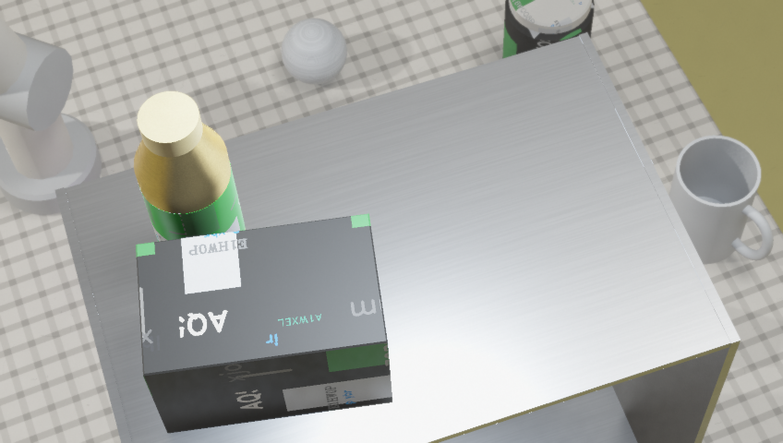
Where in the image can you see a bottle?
(184, 171)

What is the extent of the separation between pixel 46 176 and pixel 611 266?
0.791m

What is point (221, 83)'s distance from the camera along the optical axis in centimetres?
157.9

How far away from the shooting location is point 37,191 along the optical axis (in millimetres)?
1481

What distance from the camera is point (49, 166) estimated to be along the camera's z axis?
4.833ft

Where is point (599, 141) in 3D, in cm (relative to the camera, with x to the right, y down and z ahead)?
(12.0, -4.6, 88.2)

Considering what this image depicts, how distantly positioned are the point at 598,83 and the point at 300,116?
2.257ft

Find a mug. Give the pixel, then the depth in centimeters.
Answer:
(718, 183), 146.1 centimeters

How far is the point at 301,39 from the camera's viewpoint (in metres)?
1.524

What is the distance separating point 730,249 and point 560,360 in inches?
26.55

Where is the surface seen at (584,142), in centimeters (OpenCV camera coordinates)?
(11.1, -4.5, 88.2)

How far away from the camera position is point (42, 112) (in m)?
1.378

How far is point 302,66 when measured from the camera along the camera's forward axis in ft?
5.016

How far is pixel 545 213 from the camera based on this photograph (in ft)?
2.822

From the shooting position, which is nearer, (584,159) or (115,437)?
(584,159)

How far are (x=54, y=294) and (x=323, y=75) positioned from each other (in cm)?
34.1

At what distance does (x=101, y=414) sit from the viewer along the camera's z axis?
1401 mm

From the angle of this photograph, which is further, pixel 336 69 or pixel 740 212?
pixel 336 69
